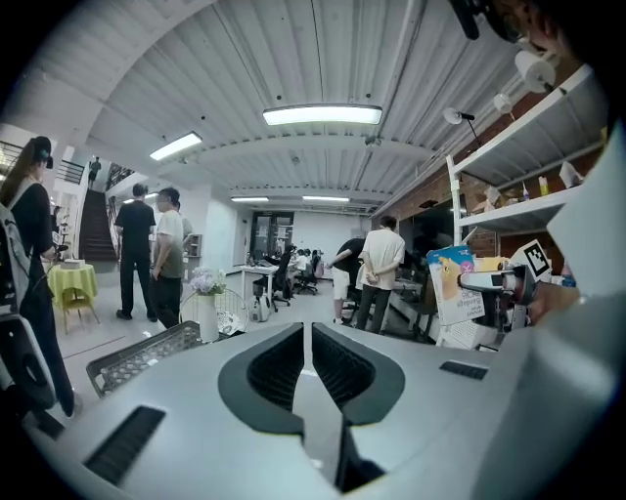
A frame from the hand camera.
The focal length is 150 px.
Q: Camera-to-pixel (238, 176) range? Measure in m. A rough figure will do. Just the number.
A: 3.4
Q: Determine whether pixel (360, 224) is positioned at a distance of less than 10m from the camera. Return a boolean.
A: true
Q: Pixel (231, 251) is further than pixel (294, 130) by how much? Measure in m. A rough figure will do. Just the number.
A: 2.9
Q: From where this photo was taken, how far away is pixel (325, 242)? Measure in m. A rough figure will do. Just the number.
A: 4.9
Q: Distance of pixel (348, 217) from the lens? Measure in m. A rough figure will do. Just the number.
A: 4.8
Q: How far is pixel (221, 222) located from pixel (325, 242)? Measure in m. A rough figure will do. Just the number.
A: 3.3
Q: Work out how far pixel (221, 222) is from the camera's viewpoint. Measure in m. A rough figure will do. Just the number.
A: 4.1
